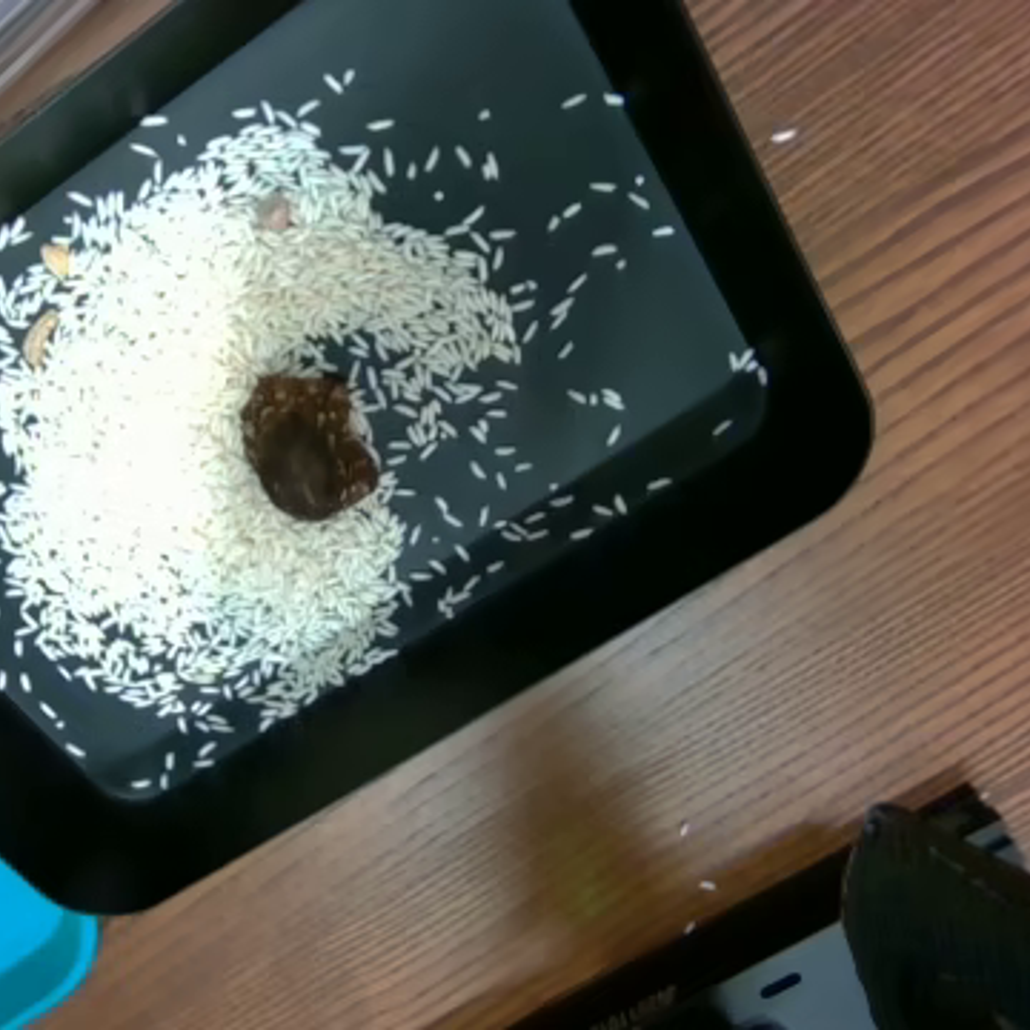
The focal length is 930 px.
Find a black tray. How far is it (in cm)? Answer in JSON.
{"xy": [759, 444], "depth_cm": 27.8}
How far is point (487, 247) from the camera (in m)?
0.252
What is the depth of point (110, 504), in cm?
27.2
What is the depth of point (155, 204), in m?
0.242
